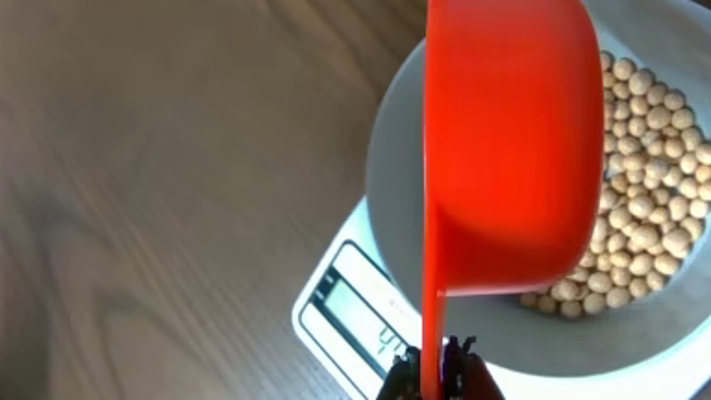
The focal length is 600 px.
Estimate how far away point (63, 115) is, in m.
0.409
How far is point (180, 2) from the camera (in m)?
0.364
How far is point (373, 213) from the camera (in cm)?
20.1
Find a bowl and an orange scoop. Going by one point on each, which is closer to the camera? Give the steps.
Bowl: pixel (658, 28), depth ≈ 17.6 cm
Orange scoop: pixel (513, 75), depth ≈ 9.2 cm
Compare the depths: 9.2 < 17.6
Answer: orange scoop
